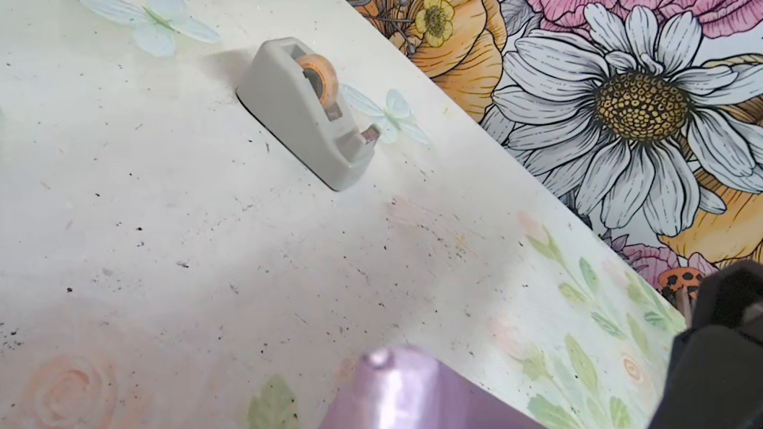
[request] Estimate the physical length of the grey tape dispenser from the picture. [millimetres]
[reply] 117 millimeters
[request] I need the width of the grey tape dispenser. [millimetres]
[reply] 61 millimeters
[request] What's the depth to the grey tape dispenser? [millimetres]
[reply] 374 millimeters
